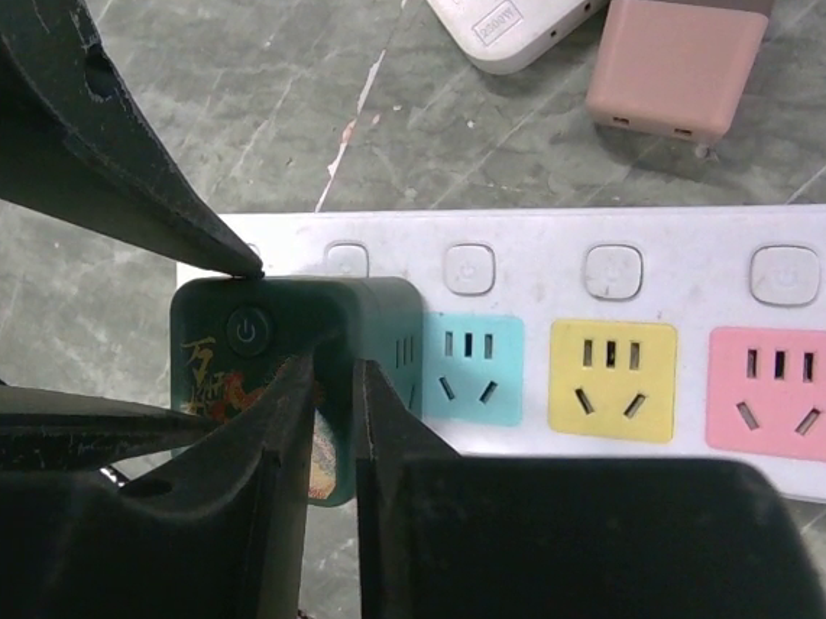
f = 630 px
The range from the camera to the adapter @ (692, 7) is 17.3 centimetres.
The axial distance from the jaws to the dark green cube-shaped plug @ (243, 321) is 1.4 centimetres.
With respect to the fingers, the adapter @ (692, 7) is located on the right.
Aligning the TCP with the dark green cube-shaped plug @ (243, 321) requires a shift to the left.
